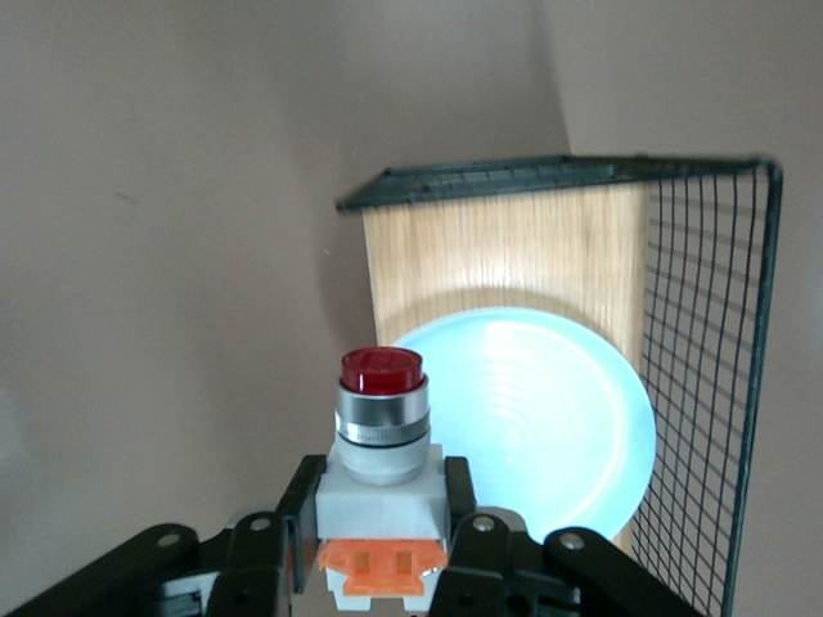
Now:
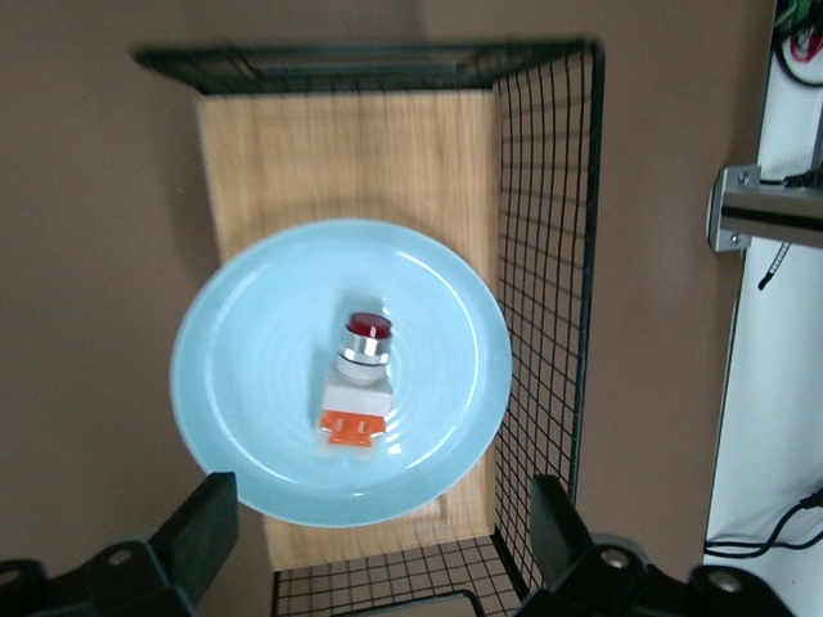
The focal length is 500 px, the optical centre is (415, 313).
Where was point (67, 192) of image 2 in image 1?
[235, 255]
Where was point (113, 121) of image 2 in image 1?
[274, 193]
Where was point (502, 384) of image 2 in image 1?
[644, 461]
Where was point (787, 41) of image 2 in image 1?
out of view
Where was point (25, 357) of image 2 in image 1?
[197, 394]
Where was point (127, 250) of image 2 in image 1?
[281, 303]
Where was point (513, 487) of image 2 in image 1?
[650, 559]
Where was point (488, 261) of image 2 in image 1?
[631, 339]
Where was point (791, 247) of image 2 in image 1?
out of view
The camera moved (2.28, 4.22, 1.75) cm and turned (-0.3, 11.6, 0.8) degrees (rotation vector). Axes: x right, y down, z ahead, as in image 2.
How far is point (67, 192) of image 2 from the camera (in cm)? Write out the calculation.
Same point in image 1: (235, 255)
Lens distortion: small
With the camera's turn undone = (235, 255) rotated by (0.3, -11.6, -0.8) degrees = (109, 250)
Shift in y = 250 - 192 = 58 px
Pixels from centre = 250 - 313 = -63 px
Depth = (focal length × move down - pixels from centre × move ahead) / shift = (500 × 4.22 - (-63) × 1.75) / 58 = (2110 - (-110.25)) / 58 = 2220.25 / 58 = 38.3 cm
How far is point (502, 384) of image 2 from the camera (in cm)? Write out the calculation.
Same point in image 1: (644, 461)
Lens distortion: small
With the camera's turn undone = (644, 461) rotated by (0.3, -11.6, -0.8) degrees = (532, 446)
Shift in y = 446 - 384 = 62 px
Pixels from centre = 446 - 313 = 133 px
Depth = (focal length × move down - pixels from centre × move ahead) / shift = (500 × 4.22 - 133 × 1.75) / 62 = (2110 - 232.75) / 62 = 1877.25 / 62 = 30.3 cm
